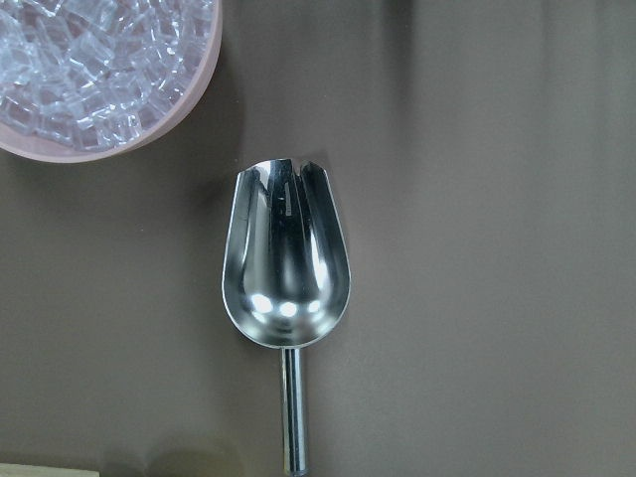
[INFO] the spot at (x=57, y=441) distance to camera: 16.0in
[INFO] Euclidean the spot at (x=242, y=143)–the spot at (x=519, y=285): 10.0in
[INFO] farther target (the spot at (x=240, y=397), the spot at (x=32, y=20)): the spot at (x=240, y=397)
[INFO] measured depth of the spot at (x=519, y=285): 14.8in
